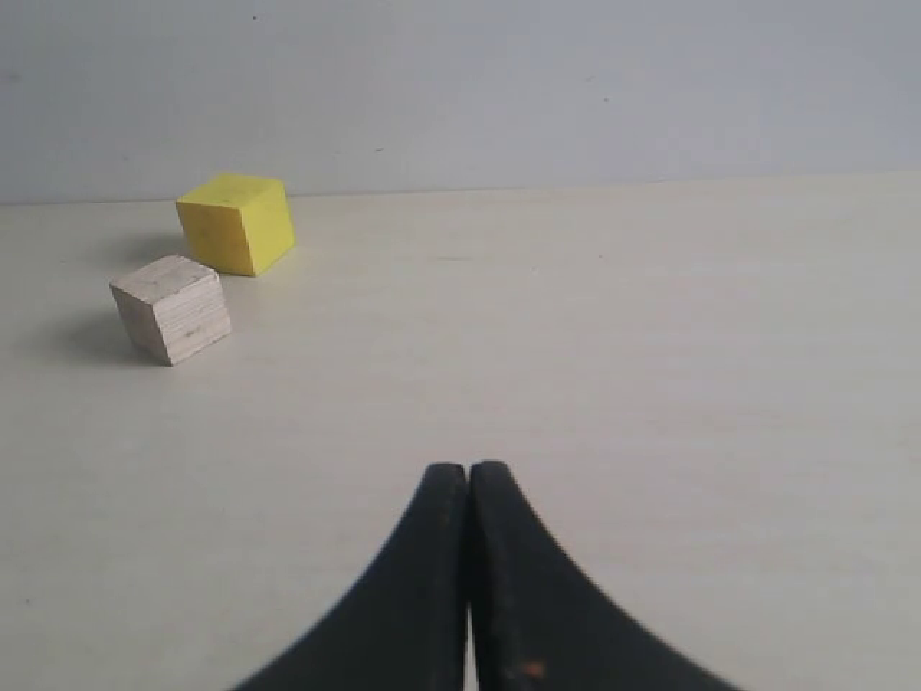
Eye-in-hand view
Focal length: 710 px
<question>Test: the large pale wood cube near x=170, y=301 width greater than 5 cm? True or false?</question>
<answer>true</answer>
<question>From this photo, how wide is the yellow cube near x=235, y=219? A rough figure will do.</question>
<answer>approx. 8 cm</answer>
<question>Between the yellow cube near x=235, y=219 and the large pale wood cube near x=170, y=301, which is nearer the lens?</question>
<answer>the large pale wood cube</answer>
